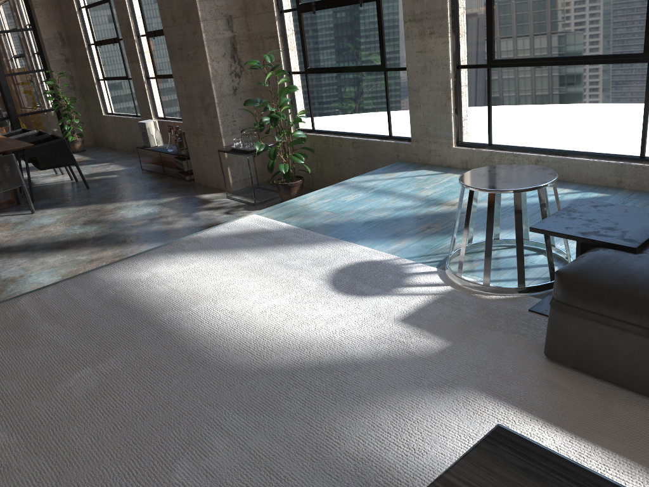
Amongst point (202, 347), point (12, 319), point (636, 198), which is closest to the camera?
point (202, 347)

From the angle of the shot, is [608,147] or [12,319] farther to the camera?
[608,147]

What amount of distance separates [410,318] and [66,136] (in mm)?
9939

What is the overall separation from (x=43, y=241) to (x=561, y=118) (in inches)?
196

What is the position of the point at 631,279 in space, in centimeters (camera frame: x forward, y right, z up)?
(182, 99, -12)

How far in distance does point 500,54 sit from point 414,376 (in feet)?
9.91

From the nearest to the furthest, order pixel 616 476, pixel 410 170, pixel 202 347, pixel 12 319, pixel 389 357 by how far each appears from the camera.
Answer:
pixel 616 476, pixel 389 357, pixel 202 347, pixel 12 319, pixel 410 170

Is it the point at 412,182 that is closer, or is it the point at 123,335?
the point at 123,335

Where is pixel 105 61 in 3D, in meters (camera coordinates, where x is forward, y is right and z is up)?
(10.02, -3.90, 3.24)

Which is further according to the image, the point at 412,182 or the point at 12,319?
the point at 412,182

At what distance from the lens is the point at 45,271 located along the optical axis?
16.2ft

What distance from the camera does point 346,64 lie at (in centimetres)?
546

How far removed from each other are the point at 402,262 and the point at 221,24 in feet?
14.1

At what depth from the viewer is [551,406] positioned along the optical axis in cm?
184

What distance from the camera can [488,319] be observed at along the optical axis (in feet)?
7.87

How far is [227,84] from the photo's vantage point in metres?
6.37

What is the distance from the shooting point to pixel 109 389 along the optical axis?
224 cm

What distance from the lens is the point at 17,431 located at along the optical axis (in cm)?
205

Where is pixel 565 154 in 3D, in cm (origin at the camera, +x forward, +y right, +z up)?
(404, 173, 64)

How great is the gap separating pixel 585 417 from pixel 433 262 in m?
1.34

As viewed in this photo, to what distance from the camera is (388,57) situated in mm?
5037

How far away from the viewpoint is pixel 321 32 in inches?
220

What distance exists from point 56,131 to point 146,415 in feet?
35.6
